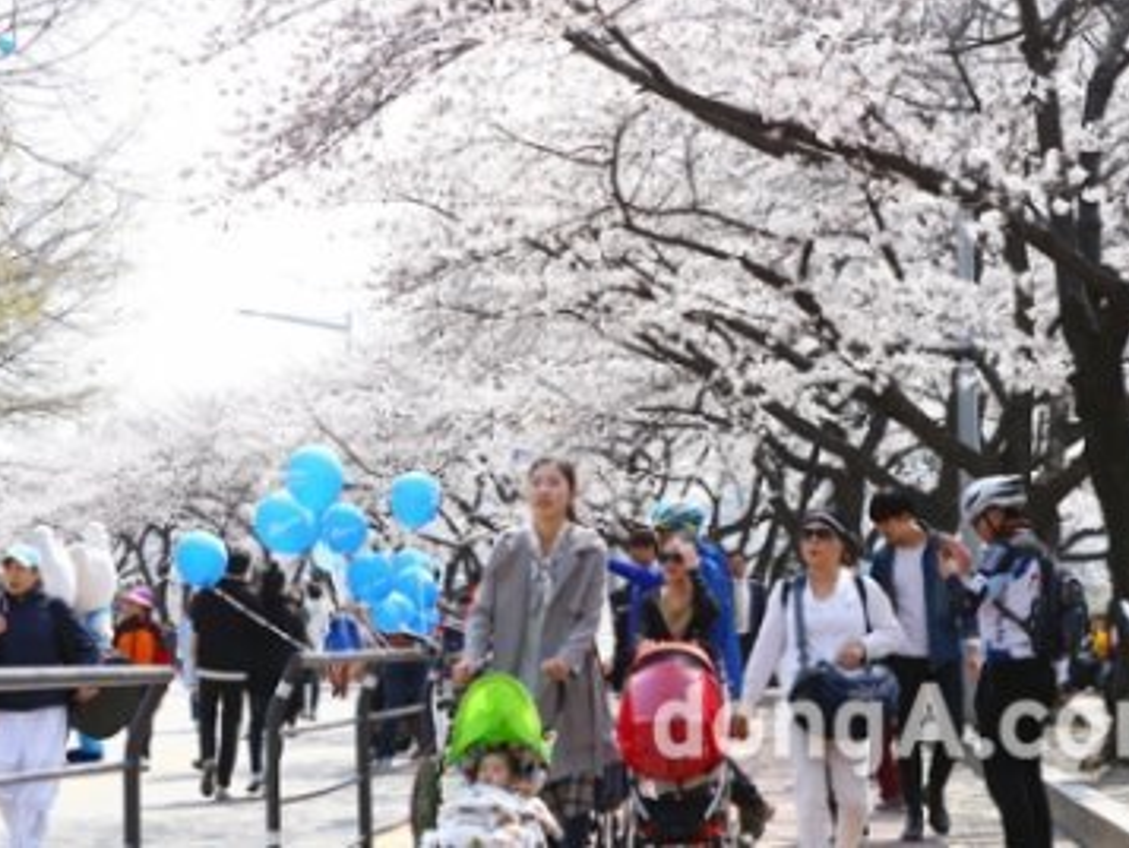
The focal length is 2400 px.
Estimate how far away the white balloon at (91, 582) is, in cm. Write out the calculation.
Opposite edges: (83, 542), (88, 613)
True size: about 35.7 cm
Size in the image = sqrt((88 - 83)^2 + (613 - 542)^2) = 71 px
Distance from the camera = focal length * true size / size in the image = 2400 * 35.7 / 71 = 1206.8 cm
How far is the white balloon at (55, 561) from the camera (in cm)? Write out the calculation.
Opposite edges: (47, 525), (65, 602)
True size: about 37.4 cm
Size in the image = sqrt((65 - 47)^2 + (602 - 525)^2) = 79 px
Distance from the camera = focal length * true size / size in the image = 2400 * 37.4 / 79 = 1136.2 cm
